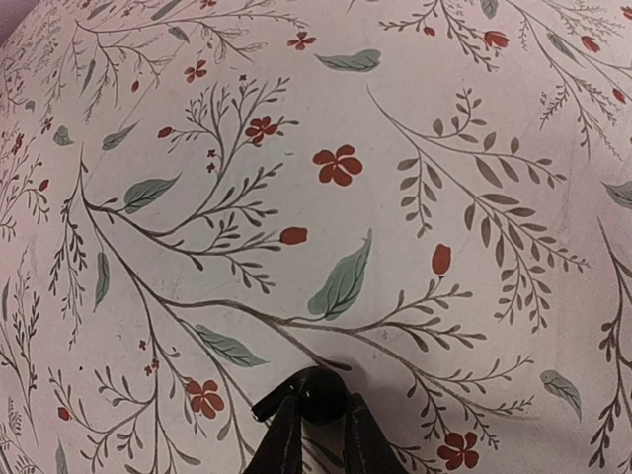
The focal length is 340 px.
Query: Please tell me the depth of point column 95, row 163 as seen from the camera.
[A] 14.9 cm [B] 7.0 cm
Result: A
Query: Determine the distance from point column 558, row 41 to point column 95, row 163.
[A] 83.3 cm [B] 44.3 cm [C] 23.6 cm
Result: C
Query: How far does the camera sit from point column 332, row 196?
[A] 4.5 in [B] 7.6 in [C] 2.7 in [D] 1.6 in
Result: A
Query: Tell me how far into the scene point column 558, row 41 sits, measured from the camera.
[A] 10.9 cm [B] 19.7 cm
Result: A
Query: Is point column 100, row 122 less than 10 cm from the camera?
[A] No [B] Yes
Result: A
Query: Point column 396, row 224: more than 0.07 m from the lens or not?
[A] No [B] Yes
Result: B
